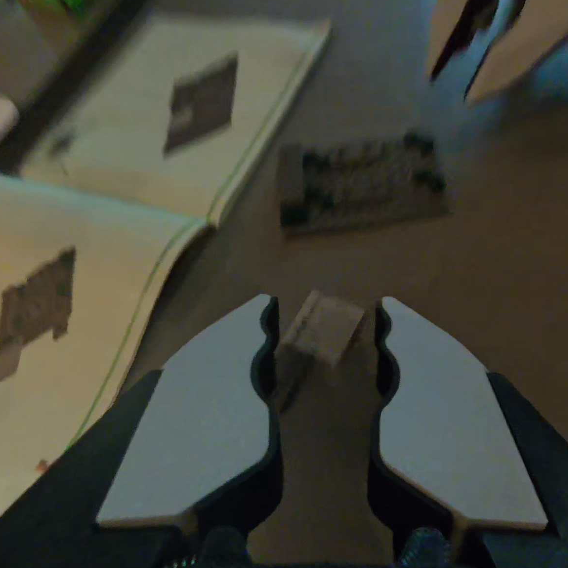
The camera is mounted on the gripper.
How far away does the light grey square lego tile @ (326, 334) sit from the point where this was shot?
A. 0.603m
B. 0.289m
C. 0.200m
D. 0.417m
C
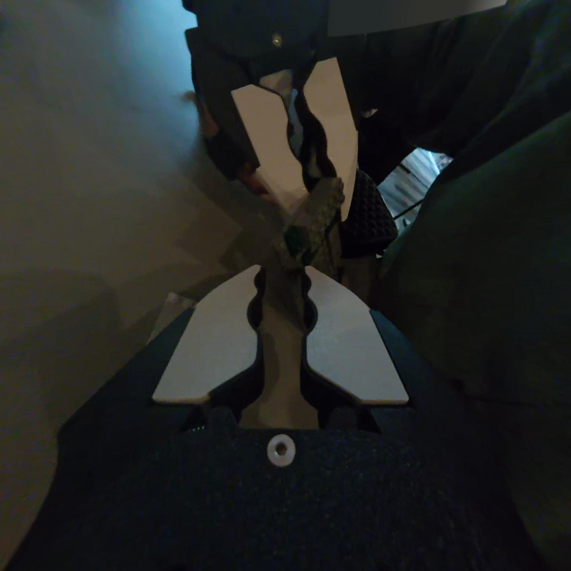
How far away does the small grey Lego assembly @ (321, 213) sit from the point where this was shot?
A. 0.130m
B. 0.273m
A
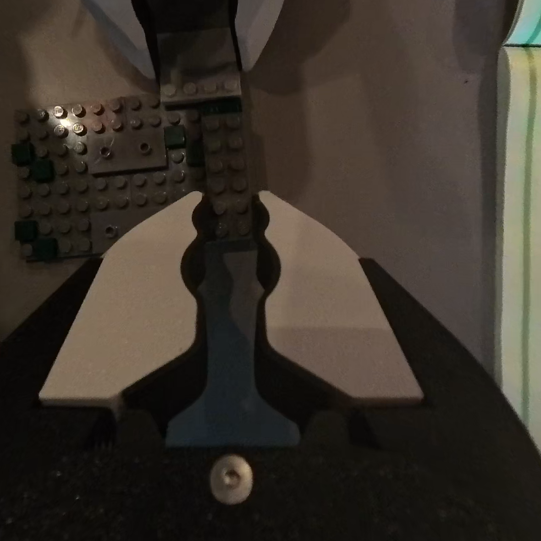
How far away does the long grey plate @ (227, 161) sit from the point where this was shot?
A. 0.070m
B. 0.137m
B
